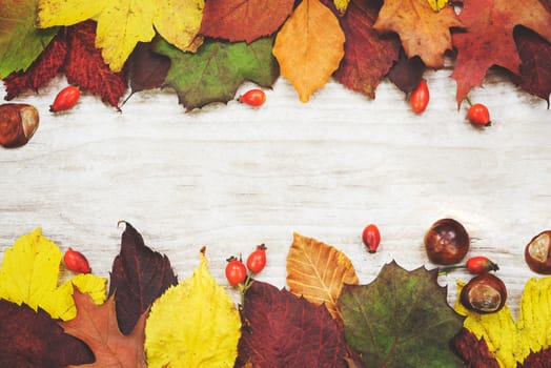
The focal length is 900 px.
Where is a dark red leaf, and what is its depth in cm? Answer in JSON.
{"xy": [138, 279], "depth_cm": 59.9}
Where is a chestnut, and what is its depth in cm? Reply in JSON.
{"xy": [484, 293], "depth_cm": 59.2}
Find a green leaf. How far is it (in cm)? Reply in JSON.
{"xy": [218, 69], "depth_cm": 61.4}
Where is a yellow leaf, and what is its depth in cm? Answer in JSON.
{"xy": [319, 272], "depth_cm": 60.5}
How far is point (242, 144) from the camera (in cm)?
62.4
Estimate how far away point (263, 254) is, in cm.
61.1
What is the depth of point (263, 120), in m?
0.625
